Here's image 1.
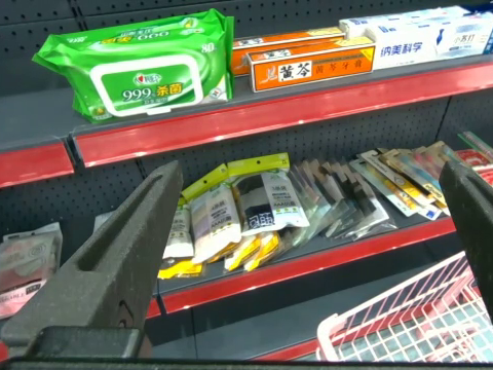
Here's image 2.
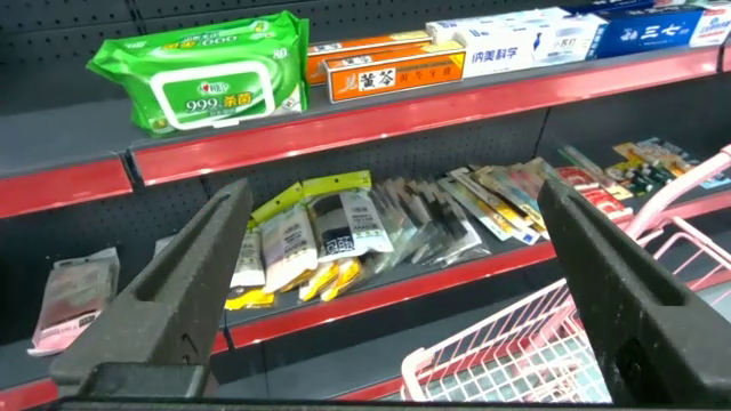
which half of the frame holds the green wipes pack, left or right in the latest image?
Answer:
left
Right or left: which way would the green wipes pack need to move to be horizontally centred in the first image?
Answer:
right
